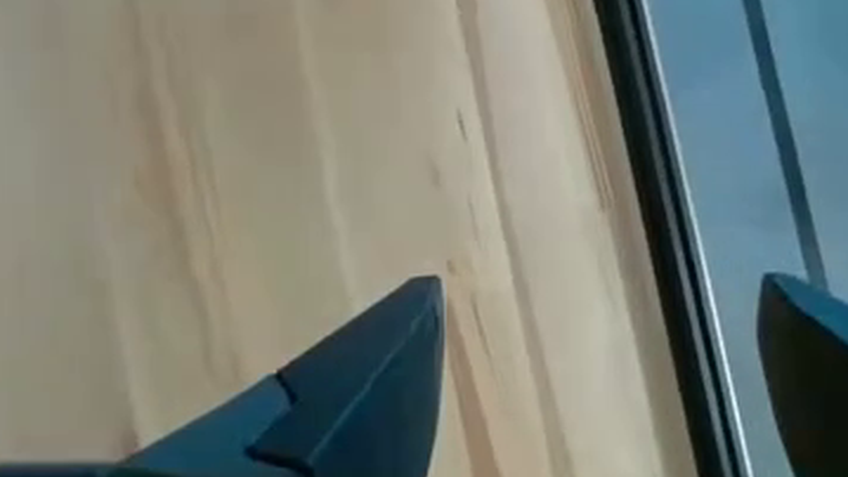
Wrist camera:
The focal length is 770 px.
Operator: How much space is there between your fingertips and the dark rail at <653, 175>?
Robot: About 34.5 centimetres.
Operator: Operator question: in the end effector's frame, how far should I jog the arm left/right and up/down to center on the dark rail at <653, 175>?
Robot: 5.6 centimetres to the right, then 10.2 centimetres down.
